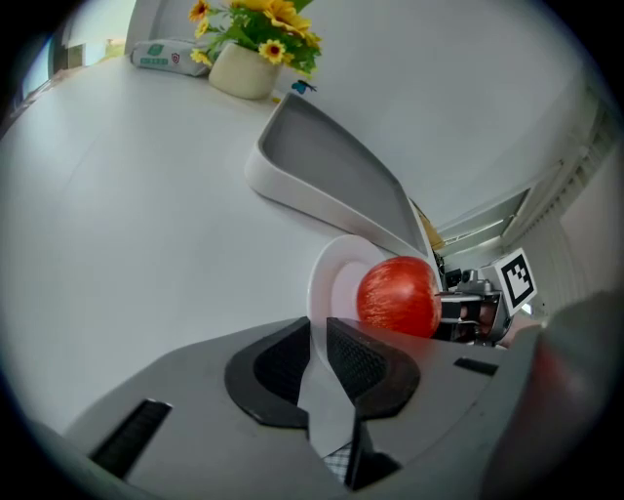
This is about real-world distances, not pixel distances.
- straight-line distance the spot at [195, 194] to the spot at [250, 156]: 52 millimeters.
- nearer of the spot at [335, 213] and the spot at [208, 278]: The spot at [208, 278].
- distance camera to the spot at [211, 213]: 91 millimeters.
- the spot at [210, 255] distance from viewpoint: 83 millimeters.
- lens-to-spot at [377, 182] distance: 305 millimeters.
- d(the spot at [377, 182], the spot at [335, 213]): 233 millimeters.
- d(the spot at [208, 278], the spot at [210, 255]): 15 millimeters.
- sensor-to-spot at [195, 194] distance: 87 millimeters.
